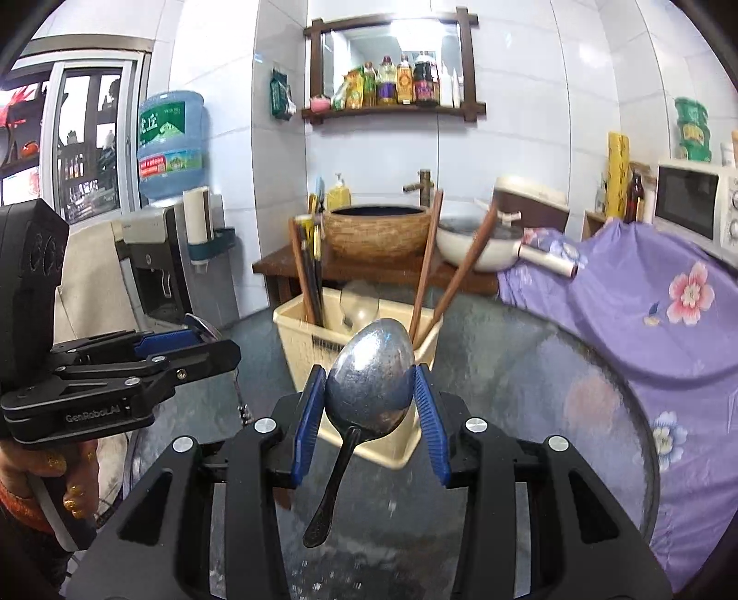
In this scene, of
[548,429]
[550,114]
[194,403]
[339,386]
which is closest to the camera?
[339,386]

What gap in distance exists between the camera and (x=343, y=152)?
1.141 metres

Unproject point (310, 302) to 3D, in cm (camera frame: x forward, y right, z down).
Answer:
(29.1, -6.0, 0.4)

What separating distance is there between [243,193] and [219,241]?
201 millimetres

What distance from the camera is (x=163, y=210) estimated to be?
67.3 cm

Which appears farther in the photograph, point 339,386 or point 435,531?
point 435,531

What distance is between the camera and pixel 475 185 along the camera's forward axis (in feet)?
3.488

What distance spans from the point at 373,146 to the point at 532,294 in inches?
34.38

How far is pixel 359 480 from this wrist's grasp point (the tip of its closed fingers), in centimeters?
19.7

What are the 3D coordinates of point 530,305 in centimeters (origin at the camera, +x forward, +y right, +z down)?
(69.2, 44.6, 1.9)

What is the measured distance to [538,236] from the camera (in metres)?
0.769

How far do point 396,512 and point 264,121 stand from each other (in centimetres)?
113.4

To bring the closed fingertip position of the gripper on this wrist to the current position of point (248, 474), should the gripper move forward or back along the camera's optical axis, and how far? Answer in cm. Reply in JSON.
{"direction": "back", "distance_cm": 7.3}

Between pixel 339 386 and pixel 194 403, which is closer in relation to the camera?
pixel 339 386

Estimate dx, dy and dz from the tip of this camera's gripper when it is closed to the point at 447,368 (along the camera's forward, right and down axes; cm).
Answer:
(29.2, 12.1, 7.2)

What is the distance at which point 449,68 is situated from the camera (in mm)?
867

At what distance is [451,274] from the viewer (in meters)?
0.788

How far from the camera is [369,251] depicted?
85.6 cm

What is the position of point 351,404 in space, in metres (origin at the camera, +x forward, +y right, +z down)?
(0.110, -0.007, 0.043)

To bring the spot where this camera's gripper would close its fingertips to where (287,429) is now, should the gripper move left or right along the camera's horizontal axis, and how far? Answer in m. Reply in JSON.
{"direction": "left", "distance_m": 0.026}

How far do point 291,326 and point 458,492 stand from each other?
0.774 ft

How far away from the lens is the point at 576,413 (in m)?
0.295

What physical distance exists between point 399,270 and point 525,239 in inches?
15.64

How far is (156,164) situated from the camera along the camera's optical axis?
662 millimetres

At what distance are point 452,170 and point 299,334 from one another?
107.4 centimetres

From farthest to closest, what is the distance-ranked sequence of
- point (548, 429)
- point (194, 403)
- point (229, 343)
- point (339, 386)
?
point (194, 403) → point (548, 429) → point (229, 343) → point (339, 386)

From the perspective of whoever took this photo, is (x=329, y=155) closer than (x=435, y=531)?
No
